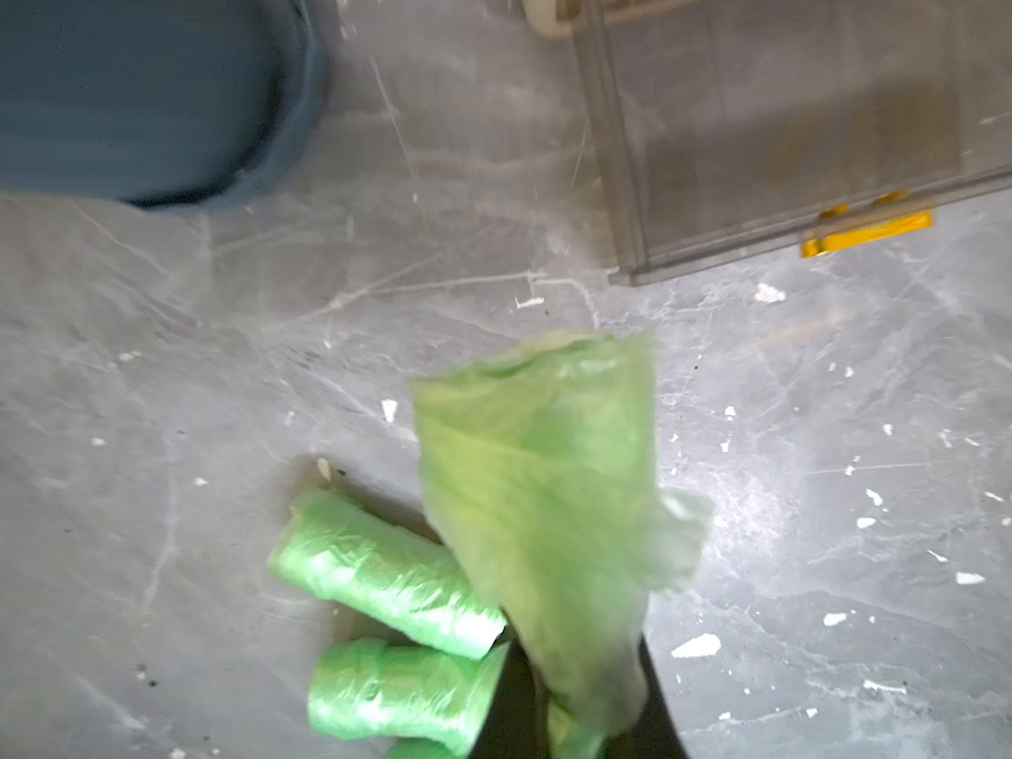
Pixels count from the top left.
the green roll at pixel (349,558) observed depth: 19cm
